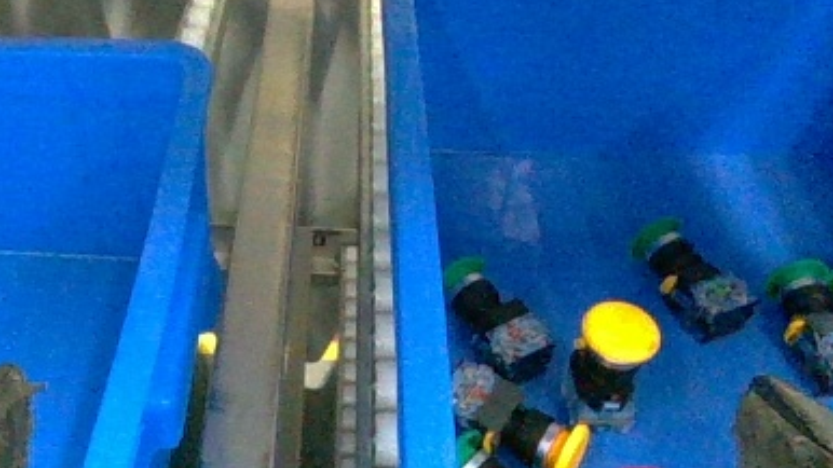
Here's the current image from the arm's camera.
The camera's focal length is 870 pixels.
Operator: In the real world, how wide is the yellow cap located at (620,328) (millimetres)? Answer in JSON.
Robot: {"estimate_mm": 40}
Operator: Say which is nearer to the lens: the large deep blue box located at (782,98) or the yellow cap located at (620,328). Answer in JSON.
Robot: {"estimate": "yellow cap"}
